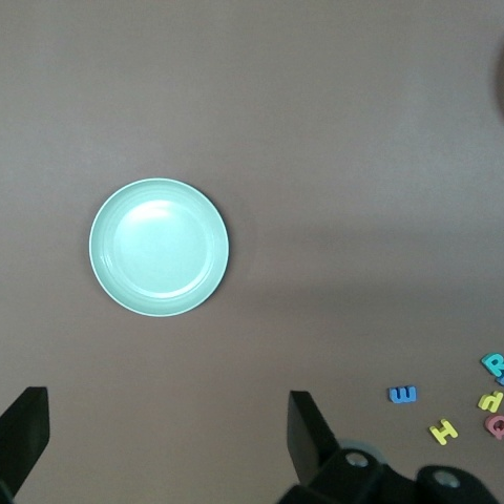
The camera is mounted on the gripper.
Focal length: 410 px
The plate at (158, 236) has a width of 19.9 cm.
